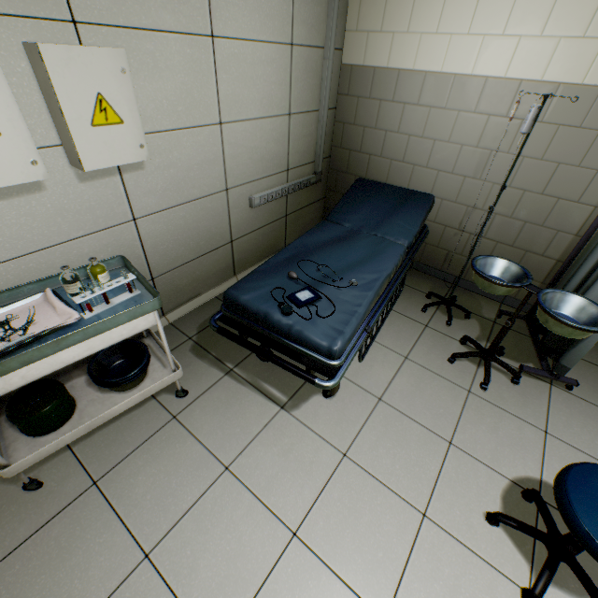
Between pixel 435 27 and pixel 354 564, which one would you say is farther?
pixel 435 27

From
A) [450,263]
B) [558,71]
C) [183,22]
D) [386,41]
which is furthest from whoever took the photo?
[450,263]

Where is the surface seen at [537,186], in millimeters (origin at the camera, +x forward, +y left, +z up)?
(2535, -2024, 955)

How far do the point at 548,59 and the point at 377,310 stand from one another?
2245 millimetres

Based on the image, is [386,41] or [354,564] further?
[386,41]

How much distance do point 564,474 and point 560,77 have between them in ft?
8.65

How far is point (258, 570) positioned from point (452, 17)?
3896 mm

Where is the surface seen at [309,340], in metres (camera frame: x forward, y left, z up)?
(1.49, -0.05, -0.21)

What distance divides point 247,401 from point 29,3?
7.43ft

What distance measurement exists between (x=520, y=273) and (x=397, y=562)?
196 centimetres

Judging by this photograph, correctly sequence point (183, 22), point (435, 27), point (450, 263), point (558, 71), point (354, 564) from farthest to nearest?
point (450, 263) → point (435, 27) → point (558, 71) → point (183, 22) → point (354, 564)

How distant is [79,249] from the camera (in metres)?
1.82

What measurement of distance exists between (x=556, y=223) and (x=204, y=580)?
3.50m

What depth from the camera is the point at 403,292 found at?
3.18m

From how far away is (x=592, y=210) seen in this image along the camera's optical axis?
240 cm

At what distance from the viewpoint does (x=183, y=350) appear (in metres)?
2.39

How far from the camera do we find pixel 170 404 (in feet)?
6.66

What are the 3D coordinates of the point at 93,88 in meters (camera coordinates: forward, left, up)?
(1.42, 0.98, 1.00)

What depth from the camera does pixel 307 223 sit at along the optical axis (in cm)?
379

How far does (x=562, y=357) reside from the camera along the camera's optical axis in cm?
218

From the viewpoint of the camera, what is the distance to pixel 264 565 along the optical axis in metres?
1.42

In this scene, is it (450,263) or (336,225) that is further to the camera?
(450,263)

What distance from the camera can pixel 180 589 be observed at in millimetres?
1342
